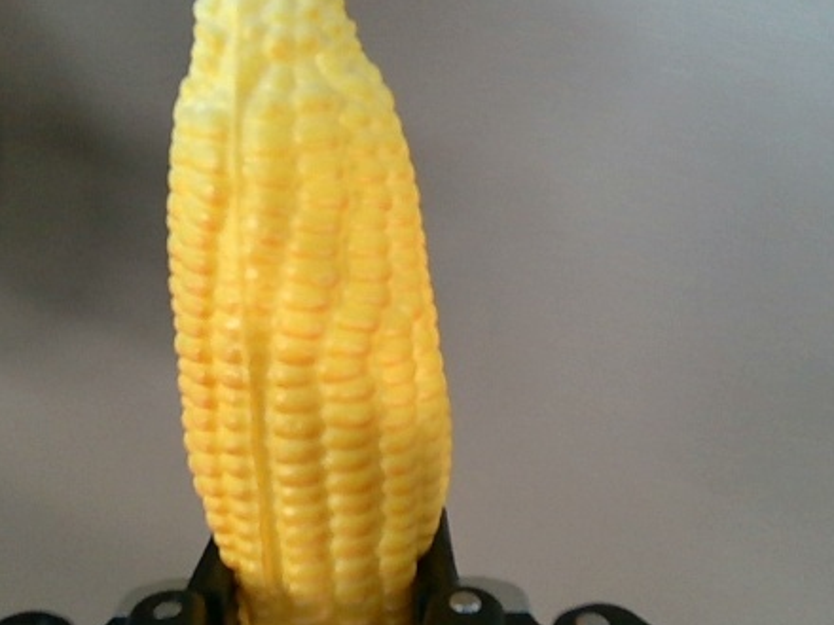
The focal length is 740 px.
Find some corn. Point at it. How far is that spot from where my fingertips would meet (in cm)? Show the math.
Where the fingertips would meet: pixel (335, 538), depth ≈ 16.4 cm
Corn: pixel (313, 383), depth ≈ 11.6 cm
Ahead = object depth - fingertip depth = 11.6 - 16.4 = -4.8 cm
Right of the fingertips ≈ 0.0 cm
Down from the fingertips ≈ -4.2 cm
Distance = sqrt(ahead^2 + right^2 + down^2) = sqrt((-4.8)^2 + 0.0^2 + (-4.2)^2) = 6.4 cm
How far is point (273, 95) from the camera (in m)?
0.11
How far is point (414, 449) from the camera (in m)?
0.12
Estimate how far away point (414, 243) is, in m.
0.12
